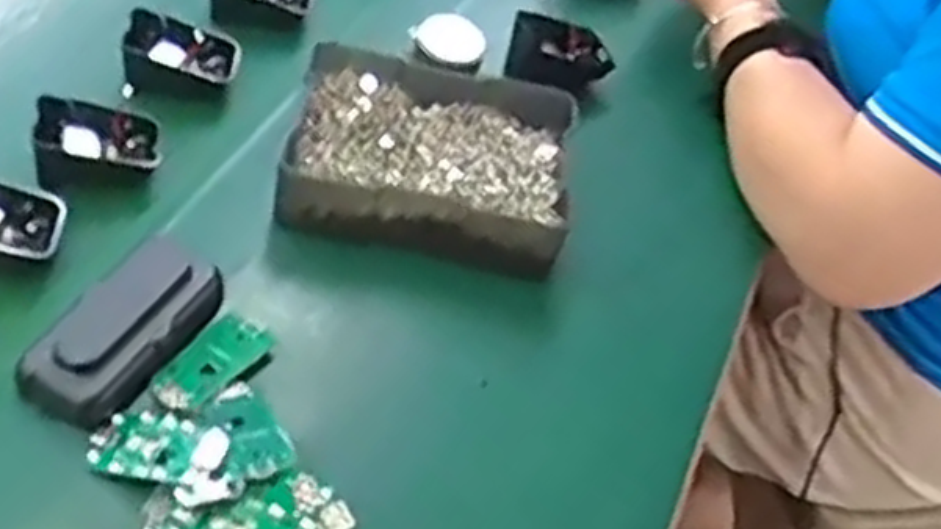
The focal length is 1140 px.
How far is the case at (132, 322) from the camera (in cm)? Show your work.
Edge pixels: (43, 411), (197, 258)
True size ≈ 10.3 cm
Size in pixels = √((197 − 43)² + (411 − 258)²) = 217 px
Depth = focal length × true size ÷ size in pixels = 1140 × 10.3 ÷ 217 = 54.1 cm
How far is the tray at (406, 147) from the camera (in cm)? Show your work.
Edge pixels: (284, 145), (568, 205)
True size ≈ 16.6 cm
Size in pixels = √((568 − 284)² + (205 − 145)²) = 290 px
Depth = focal length × true size ÷ size in pixels = 1140 × 16.6 ÷ 290 = 65.3 cm
